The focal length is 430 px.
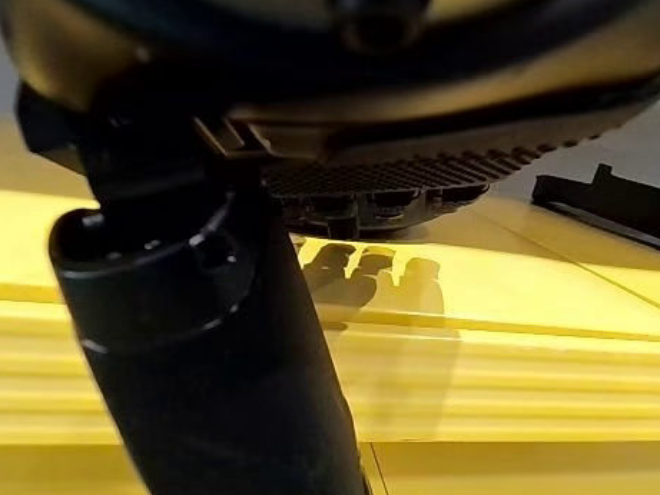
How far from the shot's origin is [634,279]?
0.679 feet

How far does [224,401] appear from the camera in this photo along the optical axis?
2.34 inches

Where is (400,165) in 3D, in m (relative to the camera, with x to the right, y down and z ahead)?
(0.011, -0.012, 0.068)

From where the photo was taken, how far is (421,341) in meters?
0.126

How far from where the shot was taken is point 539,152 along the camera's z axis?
65 mm

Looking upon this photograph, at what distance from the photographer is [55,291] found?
0.110m

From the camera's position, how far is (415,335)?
127 millimetres

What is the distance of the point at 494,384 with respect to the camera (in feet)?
0.445

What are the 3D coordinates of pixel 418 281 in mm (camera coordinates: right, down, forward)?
(32, 12, 152)

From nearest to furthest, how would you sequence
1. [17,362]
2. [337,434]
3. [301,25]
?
[301,25] → [337,434] → [17,362]

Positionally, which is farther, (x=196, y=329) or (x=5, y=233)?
(x=5, y=233)

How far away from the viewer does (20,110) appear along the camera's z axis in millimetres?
64

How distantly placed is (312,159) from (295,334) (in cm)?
2.6

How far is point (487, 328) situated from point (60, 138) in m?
0.121

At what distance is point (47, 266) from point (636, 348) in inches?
7.44

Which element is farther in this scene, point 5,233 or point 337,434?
point 5,233

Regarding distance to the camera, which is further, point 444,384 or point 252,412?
point 444,384

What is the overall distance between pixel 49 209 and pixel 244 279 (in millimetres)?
155

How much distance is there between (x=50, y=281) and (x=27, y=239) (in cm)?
3.8

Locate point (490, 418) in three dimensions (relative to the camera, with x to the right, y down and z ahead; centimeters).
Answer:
(5.4, 5.7, 13.7)

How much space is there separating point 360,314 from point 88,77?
9.0 cm

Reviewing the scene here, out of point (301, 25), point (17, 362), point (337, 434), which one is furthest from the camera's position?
point (17, 362)

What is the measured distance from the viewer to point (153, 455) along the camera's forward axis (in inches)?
2.36
